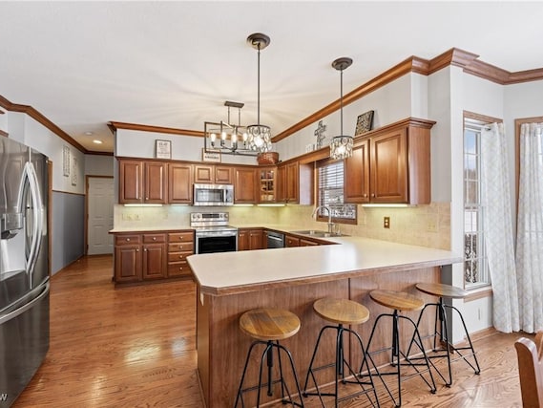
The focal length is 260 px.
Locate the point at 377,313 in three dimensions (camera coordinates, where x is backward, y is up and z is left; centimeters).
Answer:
(-221, -91, -87)

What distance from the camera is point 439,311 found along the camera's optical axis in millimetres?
2417

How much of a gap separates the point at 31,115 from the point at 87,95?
4.63 ft

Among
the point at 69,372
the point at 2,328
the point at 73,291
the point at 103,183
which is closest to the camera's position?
the point at 2,328

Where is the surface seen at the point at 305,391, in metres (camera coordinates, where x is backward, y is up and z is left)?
(-1.89, -1.34, -0.24)

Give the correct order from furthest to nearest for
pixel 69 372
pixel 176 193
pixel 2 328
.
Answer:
1. pixel 176 193
2. pixel 69 372
3. pixel 2 328

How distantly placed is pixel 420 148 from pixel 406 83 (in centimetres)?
70

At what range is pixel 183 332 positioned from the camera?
276cm

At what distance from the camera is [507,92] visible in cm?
298

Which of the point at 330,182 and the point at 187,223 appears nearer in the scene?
the point at 330,182

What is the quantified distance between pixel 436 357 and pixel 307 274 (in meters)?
1.60

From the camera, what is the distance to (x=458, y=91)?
8.56ft

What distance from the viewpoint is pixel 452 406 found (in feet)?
5.92

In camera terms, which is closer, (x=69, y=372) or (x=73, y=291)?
(x=69, y=372)

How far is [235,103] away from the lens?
3.62 meters

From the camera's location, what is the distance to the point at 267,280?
62.7 inches

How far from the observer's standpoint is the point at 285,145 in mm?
5344

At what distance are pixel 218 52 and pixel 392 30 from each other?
1506 mm

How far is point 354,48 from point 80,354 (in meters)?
3.72

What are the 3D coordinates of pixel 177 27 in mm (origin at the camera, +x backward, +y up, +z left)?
(-2079, 1424, 760)

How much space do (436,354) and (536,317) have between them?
133cm

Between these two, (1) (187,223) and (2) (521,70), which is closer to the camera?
(2) (521,70)

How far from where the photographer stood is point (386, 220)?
10.5 ft
